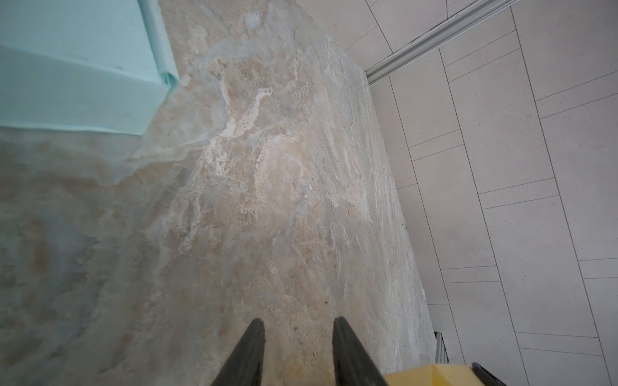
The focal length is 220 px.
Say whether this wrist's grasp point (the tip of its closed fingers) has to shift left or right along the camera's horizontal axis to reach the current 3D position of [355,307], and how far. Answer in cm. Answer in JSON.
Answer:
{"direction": "right", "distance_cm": 7.1}

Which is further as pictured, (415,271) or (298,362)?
(415,271)

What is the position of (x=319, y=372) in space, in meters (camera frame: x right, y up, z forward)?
(0.019, -0.138, 0.191)

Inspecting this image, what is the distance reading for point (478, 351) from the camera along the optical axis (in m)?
0.59

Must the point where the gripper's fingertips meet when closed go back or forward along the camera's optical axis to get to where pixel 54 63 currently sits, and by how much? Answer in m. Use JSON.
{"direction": "back", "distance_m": 0.027}

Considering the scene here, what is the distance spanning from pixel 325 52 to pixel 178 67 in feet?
1.01

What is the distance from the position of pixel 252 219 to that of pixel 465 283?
0.67m

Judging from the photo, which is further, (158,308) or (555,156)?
(555,156)

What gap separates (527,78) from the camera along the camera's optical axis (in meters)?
0.47

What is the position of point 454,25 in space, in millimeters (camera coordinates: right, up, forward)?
(368, 395, 508)

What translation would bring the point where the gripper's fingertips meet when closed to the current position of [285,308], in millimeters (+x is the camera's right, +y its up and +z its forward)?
(-10, -27, 80)

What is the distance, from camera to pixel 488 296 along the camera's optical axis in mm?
564

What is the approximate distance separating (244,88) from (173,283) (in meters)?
0.16

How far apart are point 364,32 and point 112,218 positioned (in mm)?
565

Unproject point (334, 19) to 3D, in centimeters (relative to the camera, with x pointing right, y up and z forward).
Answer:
(6.9, 33.2, 41.2)

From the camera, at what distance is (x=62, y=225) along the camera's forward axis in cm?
8.8

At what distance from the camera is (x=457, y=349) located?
62.0 cm

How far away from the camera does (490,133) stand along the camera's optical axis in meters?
0.52

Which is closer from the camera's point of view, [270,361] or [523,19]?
[270,361]

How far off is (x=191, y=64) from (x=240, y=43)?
7.0 cm

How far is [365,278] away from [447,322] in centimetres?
51.5

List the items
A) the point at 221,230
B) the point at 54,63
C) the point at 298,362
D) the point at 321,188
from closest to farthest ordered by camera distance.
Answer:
the point at 54,63 < the point at 221,230 < the point at 298,362 < the point at 321,188

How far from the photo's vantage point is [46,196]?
0.09m

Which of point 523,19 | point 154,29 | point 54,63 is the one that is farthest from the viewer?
point 523,19

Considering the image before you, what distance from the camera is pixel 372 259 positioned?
0.35 meters

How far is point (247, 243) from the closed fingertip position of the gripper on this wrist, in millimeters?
78

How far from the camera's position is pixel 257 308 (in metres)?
0.15
